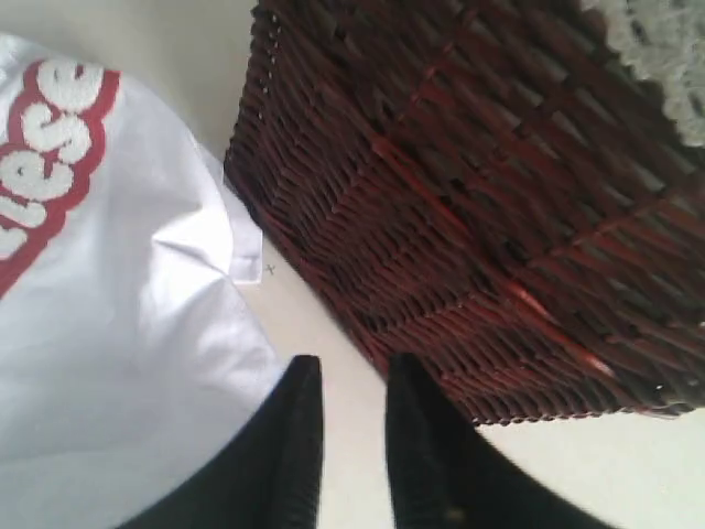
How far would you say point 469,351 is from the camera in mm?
315

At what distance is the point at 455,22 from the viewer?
0.183 meters

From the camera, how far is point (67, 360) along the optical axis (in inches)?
14.27

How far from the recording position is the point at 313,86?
267mm

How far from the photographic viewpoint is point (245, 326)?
0.341m

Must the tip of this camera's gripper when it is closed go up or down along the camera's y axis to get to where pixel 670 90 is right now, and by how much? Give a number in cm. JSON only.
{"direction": "up", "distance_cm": 7.2}

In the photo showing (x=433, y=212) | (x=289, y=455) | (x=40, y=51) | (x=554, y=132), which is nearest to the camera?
(x=289, y=455)

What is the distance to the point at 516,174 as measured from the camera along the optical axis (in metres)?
0.206

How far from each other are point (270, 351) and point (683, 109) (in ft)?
0.858

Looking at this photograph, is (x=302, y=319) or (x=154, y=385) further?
(x=302, y=319)

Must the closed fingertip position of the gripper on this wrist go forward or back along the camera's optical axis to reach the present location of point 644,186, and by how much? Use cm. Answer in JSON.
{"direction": "forward", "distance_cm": 5.0}

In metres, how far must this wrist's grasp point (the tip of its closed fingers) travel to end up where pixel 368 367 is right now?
0.319

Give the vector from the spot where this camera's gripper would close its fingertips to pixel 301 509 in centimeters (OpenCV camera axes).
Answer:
(-0.6, 0.5, -4.5)

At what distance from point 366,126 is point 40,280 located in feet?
0.851

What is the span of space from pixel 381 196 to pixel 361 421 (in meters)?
0.211

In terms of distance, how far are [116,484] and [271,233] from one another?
0.197 metres

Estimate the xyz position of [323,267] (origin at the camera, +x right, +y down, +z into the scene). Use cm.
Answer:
(-2.0, 1.7, 39.5)

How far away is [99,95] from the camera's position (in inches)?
14.63

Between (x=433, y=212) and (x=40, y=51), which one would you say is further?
(x=40, y=51)

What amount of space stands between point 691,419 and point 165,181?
51.8cm

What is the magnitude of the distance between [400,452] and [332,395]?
32.7 cm

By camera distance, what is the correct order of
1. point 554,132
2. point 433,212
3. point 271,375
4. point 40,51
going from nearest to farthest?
1. point 554,132
2. point 433,212
3. point 271,375
4. point 40,51

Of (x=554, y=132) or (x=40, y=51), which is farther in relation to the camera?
(x=40, y=51)

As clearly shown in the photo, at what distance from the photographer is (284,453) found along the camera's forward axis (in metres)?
0.077

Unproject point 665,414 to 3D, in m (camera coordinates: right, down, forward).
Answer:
(0.139, 0.075, 0.242)

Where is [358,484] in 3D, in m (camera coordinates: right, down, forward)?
(0.006, 0.175, 0.398)

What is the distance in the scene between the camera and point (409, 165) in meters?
0.245
